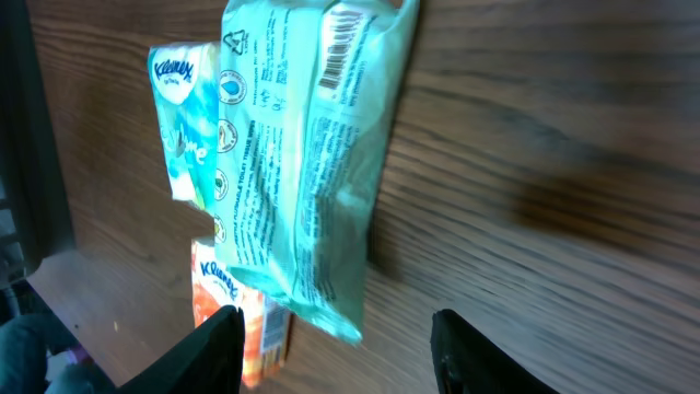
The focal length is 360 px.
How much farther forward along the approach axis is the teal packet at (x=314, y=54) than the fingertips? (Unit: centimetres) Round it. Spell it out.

Five centimetres.

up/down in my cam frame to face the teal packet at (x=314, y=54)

Up.

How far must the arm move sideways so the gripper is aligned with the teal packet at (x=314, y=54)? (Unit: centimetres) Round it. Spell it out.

One centimetre left.

